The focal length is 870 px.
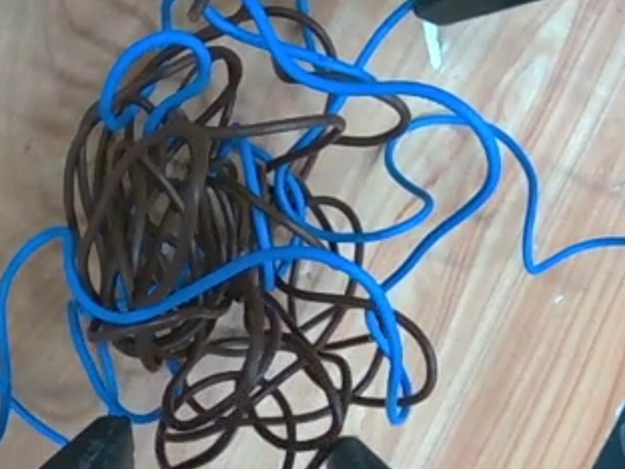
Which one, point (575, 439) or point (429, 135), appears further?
point (575, 439)

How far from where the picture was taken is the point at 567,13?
20.5 centimetres

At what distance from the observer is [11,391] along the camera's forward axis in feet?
0.57

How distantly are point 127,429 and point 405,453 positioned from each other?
9.7cm

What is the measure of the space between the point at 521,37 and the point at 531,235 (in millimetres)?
45

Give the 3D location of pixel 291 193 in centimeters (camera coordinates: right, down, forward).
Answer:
(-0.5, -0.8, 17.8)

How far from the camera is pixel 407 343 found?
209 millimetres

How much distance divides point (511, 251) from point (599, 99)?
1.58 inches

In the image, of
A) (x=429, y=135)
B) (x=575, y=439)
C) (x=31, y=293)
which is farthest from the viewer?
(x=575, y=439)

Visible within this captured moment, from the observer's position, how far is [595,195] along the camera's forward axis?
0.724 feet

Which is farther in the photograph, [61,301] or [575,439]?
[575,439]

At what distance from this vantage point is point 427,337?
8.31 inches

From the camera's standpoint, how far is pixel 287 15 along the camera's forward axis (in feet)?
0.57

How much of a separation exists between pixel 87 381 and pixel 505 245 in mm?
104

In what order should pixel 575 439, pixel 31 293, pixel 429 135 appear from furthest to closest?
pixel 575 439 → pixel 429 135 → pixel 31 293

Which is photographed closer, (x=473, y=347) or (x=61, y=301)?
(x=61, y=301)

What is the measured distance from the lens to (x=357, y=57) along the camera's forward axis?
18.7 centimetres

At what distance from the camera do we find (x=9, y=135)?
0.16m

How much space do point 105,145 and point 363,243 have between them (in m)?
0.07

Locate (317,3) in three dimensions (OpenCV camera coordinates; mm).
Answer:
(0, -46, 181)

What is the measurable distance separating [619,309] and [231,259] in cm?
12.9

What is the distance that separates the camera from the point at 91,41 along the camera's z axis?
0.542ft

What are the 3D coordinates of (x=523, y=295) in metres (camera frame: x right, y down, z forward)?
(0.052, 0.016, 0.219)
